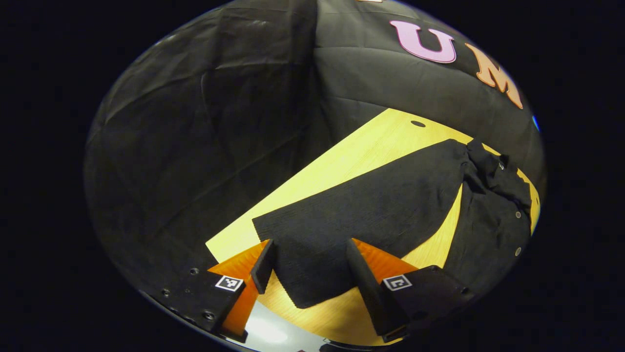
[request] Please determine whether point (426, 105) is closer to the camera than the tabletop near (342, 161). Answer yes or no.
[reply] No
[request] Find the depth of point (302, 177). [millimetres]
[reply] Approx. 207 mm
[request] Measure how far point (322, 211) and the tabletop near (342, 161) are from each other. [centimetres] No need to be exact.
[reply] Approx. 11 cm
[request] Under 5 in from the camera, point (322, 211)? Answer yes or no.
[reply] No
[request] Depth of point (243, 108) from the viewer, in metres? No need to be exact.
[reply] Approx. 0.40 m
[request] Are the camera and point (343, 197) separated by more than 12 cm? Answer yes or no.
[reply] Yes
